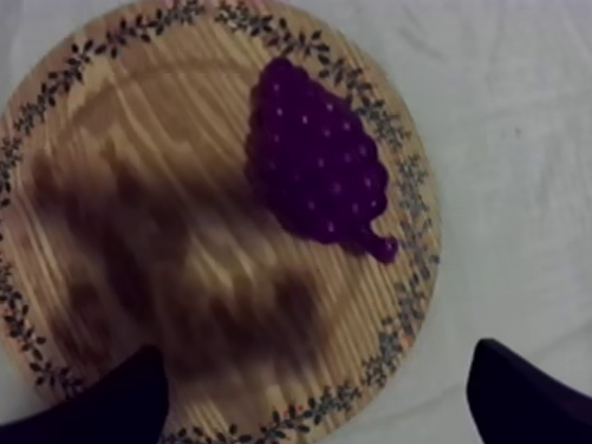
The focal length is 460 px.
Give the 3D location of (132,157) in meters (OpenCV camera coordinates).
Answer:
(-0.113, -0.044, 0.300)

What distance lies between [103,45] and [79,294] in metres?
0.18

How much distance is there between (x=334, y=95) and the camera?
1.011 feet

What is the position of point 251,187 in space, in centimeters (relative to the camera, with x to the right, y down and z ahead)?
(-3.0, -2.3, 30.8)

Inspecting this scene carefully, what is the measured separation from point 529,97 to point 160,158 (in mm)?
286

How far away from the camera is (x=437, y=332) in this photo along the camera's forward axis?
12.48 inches

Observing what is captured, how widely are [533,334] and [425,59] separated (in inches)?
9.13

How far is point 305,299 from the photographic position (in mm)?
310

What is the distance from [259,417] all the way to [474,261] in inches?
7.63

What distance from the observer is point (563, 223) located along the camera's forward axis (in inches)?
12.81

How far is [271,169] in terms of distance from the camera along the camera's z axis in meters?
0.30

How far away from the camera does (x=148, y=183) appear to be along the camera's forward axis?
30.1cm

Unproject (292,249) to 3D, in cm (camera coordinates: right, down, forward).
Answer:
(-0.2, 1.9, 30.9)

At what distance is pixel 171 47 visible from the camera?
0.30 metres

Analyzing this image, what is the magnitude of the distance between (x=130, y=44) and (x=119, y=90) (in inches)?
1.40

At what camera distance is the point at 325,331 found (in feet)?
1.02

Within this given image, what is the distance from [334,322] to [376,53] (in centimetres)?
19.5

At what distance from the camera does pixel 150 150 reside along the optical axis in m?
0.30
